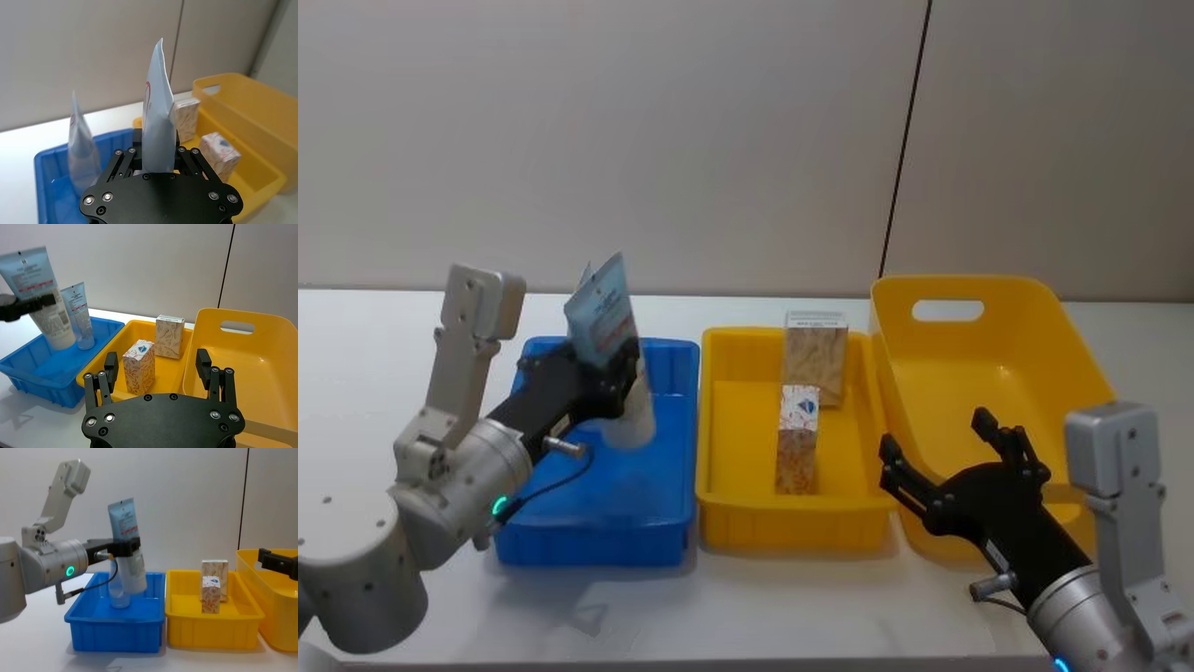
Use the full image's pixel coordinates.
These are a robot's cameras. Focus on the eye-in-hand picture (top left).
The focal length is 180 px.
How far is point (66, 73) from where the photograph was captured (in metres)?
0.435

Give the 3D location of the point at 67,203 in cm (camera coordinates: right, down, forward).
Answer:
(-13.3, 14.7, 29.8)

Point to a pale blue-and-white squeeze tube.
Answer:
[158, 112]

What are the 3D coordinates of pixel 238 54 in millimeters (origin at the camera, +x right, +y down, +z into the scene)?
(348, -233, 713)

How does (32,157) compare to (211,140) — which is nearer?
(211,140)

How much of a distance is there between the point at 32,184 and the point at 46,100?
0.203 meters

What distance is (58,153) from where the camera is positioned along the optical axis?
305 mm

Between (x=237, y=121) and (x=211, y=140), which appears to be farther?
(x=237, y=121)

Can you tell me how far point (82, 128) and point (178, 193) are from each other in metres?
0.170

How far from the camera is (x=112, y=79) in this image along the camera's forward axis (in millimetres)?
505

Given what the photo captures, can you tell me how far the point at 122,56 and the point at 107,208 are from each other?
0.438m

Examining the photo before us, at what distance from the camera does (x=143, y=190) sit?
106 mm

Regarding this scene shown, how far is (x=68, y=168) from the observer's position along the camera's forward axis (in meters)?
0.333

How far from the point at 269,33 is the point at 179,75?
40.8 centimetres

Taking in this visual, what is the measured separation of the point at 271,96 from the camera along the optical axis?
1.594ft

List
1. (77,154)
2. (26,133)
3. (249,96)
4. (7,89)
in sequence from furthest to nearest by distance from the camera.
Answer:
(249,96) > (26,133) > (7,89) > (77,154)

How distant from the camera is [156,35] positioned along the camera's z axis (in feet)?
1.627

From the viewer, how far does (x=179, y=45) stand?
0.555 m
